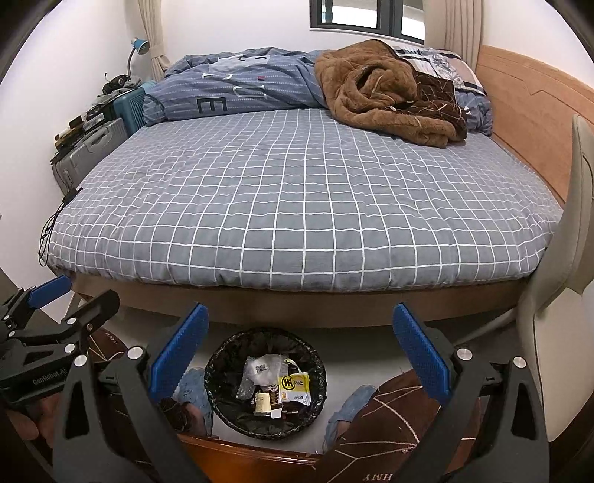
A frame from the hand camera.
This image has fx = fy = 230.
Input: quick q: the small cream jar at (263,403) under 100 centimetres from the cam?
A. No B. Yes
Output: B. Yes
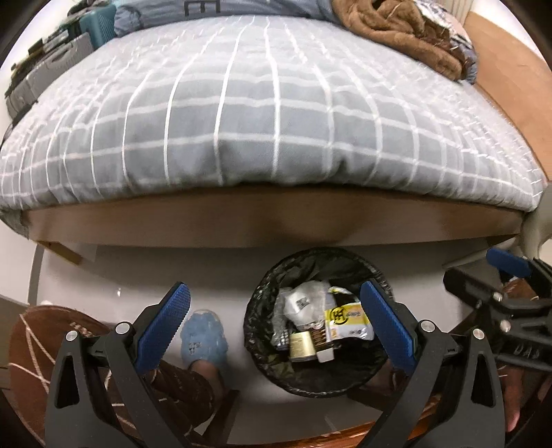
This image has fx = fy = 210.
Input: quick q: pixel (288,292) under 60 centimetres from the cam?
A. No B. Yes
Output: B. Yes
